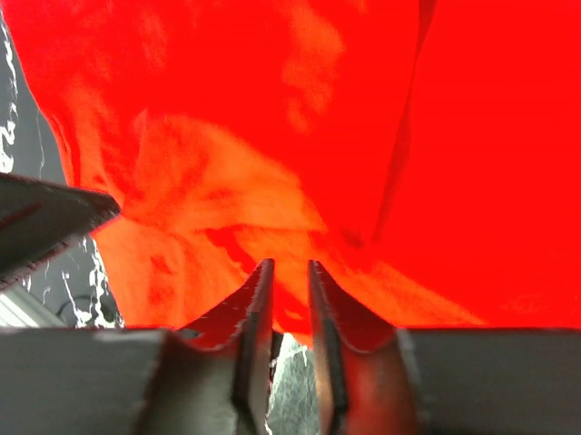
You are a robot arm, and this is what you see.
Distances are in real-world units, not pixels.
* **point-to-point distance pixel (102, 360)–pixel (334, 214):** 0.16 m
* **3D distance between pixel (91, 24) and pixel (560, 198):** 0.28 m
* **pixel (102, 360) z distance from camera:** 0.03 m
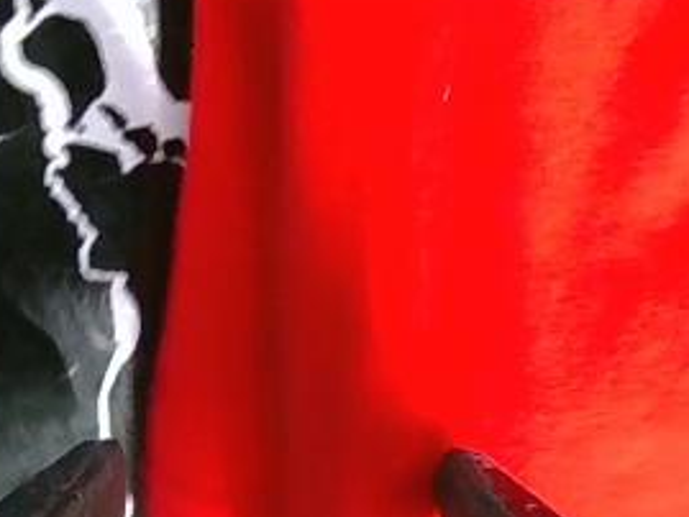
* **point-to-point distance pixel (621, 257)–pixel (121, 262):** 0.08 m
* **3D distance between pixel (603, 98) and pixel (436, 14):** 0.03 m
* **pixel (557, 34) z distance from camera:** 0.15 m
